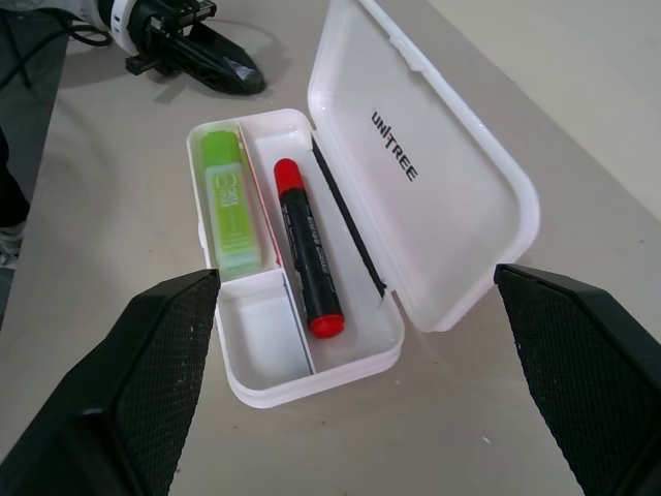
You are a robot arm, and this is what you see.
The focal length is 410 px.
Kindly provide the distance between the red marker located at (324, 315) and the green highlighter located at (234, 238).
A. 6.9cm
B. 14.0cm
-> A
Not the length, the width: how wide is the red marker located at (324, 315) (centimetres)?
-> 1.7cm
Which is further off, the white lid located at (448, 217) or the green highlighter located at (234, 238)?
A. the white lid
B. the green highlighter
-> B
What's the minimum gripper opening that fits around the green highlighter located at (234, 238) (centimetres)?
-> 2.4cm
